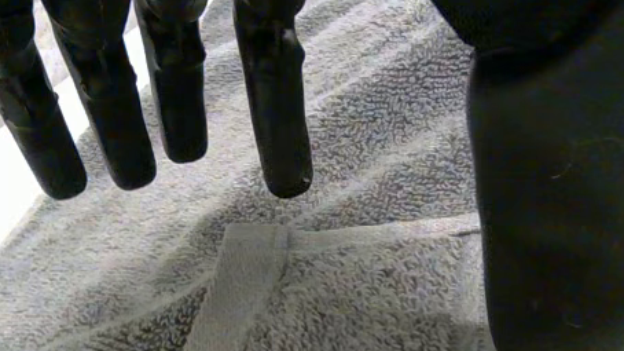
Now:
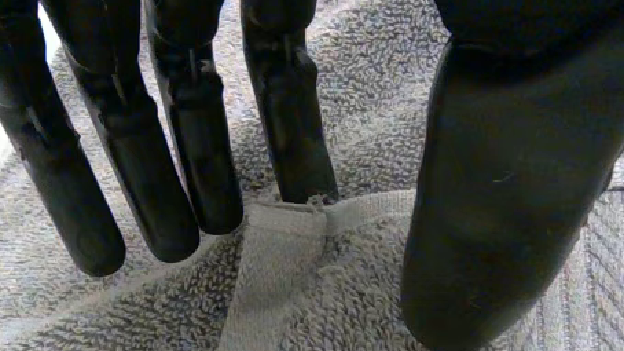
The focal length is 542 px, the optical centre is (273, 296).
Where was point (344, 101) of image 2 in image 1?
[327, 171]
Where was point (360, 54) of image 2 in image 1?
[344, 135]
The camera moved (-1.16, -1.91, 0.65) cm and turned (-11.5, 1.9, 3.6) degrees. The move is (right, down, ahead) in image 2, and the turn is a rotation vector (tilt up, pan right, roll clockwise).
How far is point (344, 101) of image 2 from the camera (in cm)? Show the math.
Same point in image 1: (327, 171)
Lens distortion: small
With the camera's turn undone = (327, 171) rotated by (11.5, -1.9, -3.6) degrees = (300, 47)
Parallax in y = 47 - 101 = -54 px
Pixels from centre = 47 - 296 = -249 px
Depth = (focal length * move down - pixels from centre * move ahead) / parallax = (542 * (-1.91) - (-249) * 0.65) / (-54) = (-1035.22 - (-161.85)) / (-54) = -873.37 / (-54) = 16.2 cm
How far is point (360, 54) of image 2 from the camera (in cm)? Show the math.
Same point in image 1: (344, 135)
Lens distortion: small
With the camera's turn undone = (344, 135) rotated by (11.5, -1.9, -3.6) degrees = (316, 4)
Parallax in y = 4 - 54 = -50 px
Pixels from centre = 4 - 296 = -292 px
Depth = (focal length * move down - pixels from centre * move ahead) / parallax = (542 * (-1.91) - (-292) * 0.65) / (-50) = (-1035.22 - (-189.8)) / (-50) = -845.42 / (-50) = 16.9 cm
